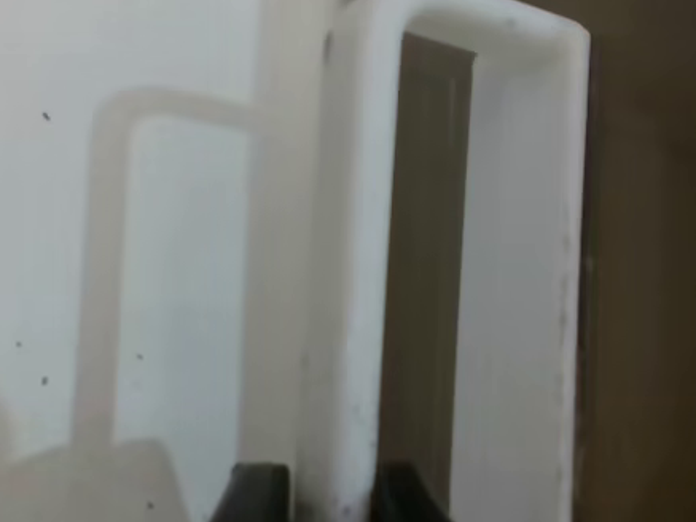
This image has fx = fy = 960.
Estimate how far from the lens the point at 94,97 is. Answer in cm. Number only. 15.5
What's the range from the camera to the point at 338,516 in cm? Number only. 10.2
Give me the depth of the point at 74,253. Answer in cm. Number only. 15.0
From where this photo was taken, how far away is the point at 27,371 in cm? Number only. 14.4
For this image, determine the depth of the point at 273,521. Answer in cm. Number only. 10.1
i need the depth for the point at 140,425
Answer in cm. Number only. 15.3
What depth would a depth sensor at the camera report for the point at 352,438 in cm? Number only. 10.3
